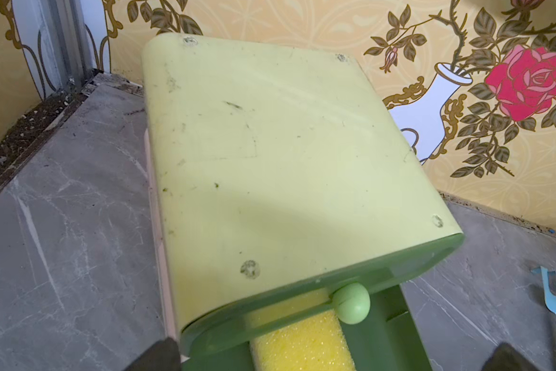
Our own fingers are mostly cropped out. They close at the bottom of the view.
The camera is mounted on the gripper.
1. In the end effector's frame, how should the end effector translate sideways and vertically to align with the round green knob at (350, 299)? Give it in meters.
0.016 right; 0.067 down
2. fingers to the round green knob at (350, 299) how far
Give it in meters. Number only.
0.110
